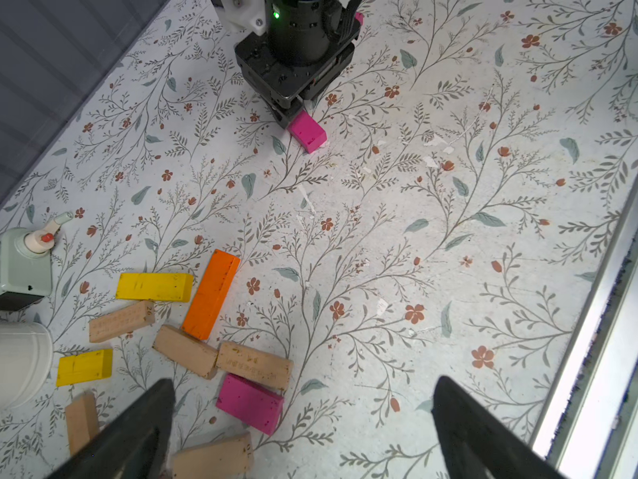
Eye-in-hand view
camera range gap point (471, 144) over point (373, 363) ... 4.7 cm
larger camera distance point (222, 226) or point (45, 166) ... point (45, 166)
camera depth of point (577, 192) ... 27.3 cm
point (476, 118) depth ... 31.0 cm
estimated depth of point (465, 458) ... 8.4 cm
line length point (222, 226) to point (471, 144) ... 29.4 cm
